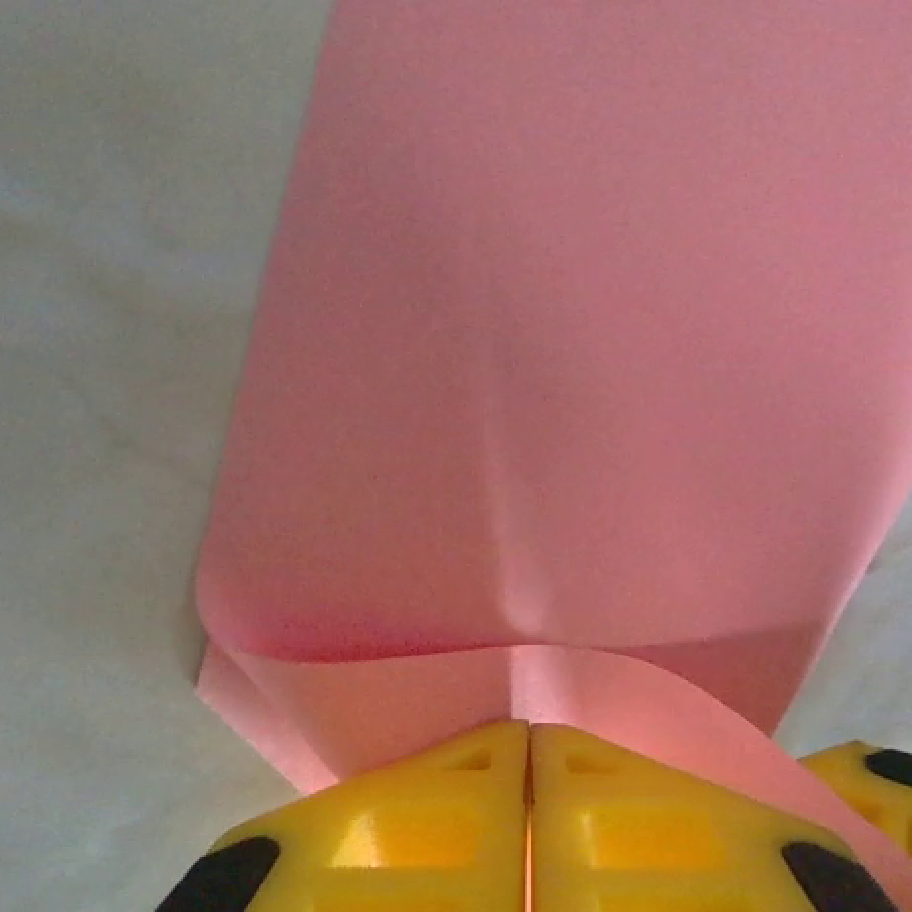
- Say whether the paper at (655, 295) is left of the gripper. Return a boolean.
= false
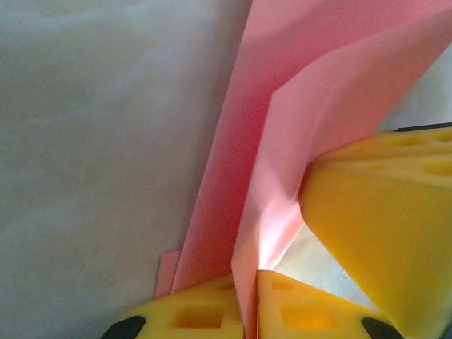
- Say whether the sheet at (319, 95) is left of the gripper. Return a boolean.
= false
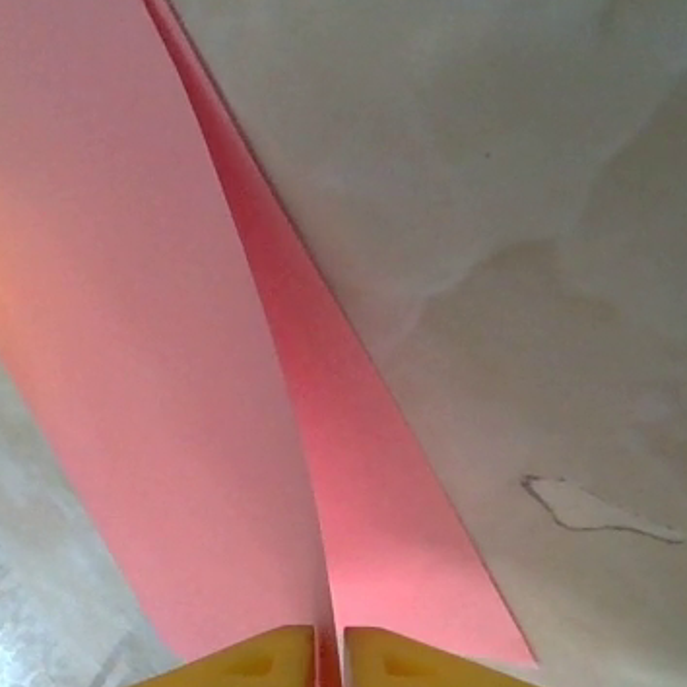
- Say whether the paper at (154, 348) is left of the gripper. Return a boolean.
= true
